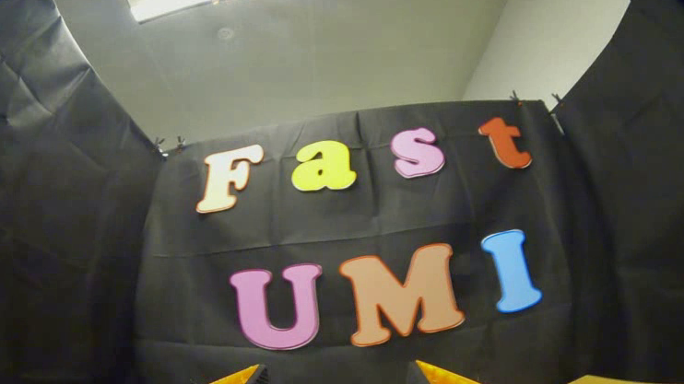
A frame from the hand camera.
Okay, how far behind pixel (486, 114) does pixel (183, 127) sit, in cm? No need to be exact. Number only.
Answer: 116
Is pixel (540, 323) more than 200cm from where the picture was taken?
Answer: No
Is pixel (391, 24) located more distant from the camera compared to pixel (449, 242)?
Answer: Yes
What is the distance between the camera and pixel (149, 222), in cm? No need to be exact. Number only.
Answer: 95
